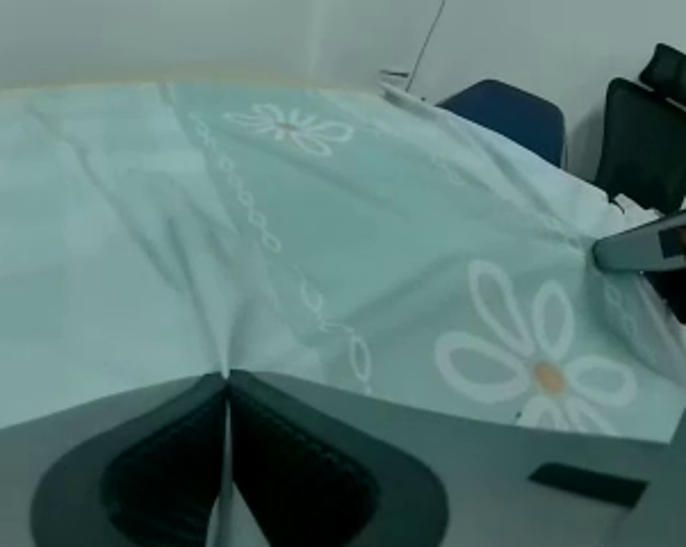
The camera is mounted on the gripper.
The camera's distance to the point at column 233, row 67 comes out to 984 millimetres.
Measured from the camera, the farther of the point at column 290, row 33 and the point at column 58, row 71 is the point at column 290, row 33.
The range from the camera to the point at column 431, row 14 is 1439 millimetres.
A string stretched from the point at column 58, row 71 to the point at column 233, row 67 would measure 586 millimetres.
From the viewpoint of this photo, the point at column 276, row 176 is 284 millimetres away.
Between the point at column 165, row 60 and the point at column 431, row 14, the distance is 1323 millimetres.
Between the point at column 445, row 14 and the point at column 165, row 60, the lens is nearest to the point at column 165, row 60.
